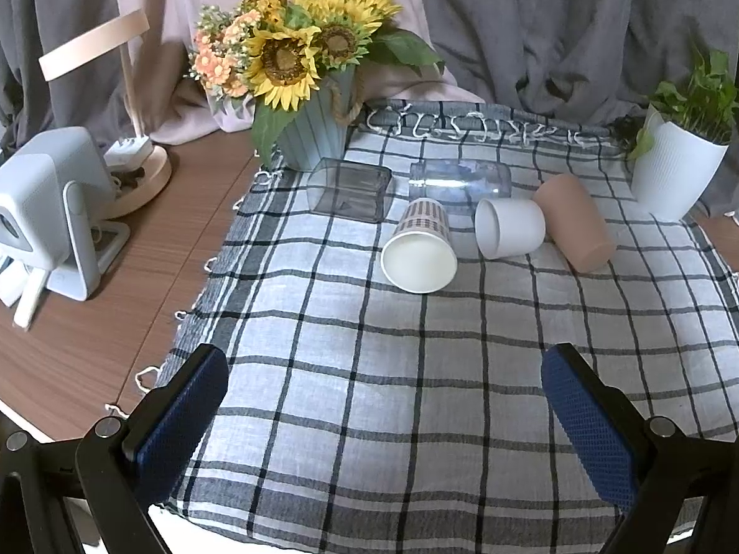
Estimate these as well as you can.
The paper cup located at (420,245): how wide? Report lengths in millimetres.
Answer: approx. 70 mm
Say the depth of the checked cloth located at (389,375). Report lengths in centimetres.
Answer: approx. 32.7 cm
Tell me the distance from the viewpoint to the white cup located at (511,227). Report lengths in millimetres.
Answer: approx. 387 mm
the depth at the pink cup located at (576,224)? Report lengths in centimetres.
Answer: approx. 39.3 cm
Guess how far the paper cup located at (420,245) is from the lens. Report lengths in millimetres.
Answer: approx. 362 mm
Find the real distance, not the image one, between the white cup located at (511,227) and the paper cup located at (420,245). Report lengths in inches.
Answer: approx. 4.1 in
